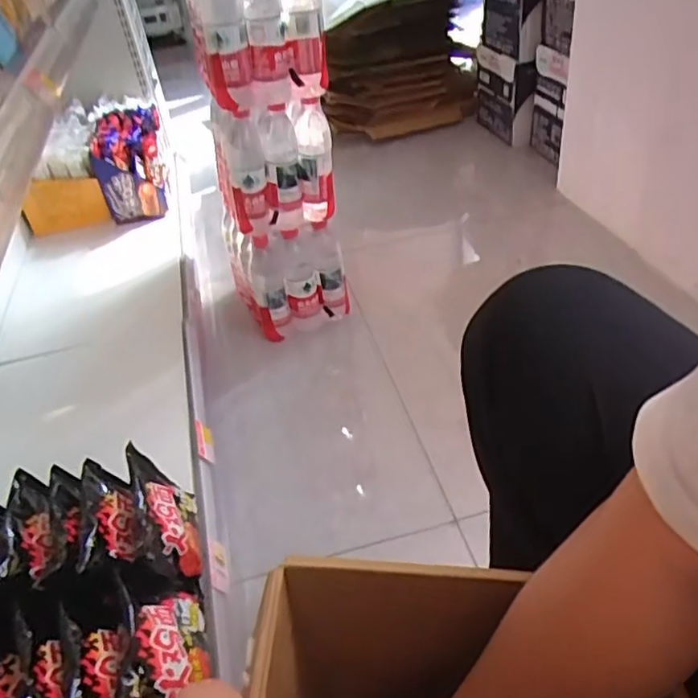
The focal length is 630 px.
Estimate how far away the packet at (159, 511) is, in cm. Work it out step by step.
Endpoints: (129, 442), (197, 579)
Actual size: about 17.3 cm
Apparent size = sqrt((197 - 129)^2 + (579 - 442)^2) = 153 px
Depth = focal length * actual size / apparent size = 630 * 17.3 / 153 = 71.2 cm
